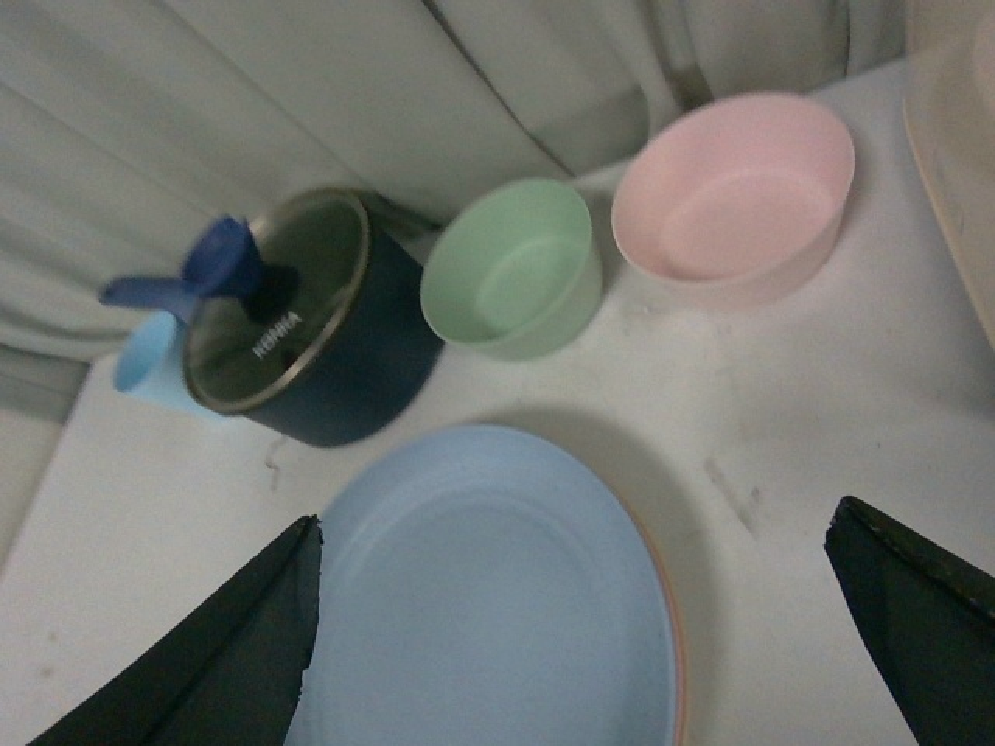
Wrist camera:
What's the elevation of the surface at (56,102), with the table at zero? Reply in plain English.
Its height is 22.5 centimeters.
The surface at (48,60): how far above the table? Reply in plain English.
Its height is 24.1 centimeters.
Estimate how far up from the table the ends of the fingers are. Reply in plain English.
I'd estimate 20.5 centimeters.
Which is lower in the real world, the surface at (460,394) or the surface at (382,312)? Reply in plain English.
The surface at (460,394) is lower.
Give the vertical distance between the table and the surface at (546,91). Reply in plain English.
It's 8.2 centimeters up.
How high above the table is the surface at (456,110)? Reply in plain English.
It's 10.1 centimeters up.
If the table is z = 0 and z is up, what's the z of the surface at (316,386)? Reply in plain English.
Its height is 7.1 centimeters.
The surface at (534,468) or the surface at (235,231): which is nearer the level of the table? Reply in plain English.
The surface at (534,468) is lower.
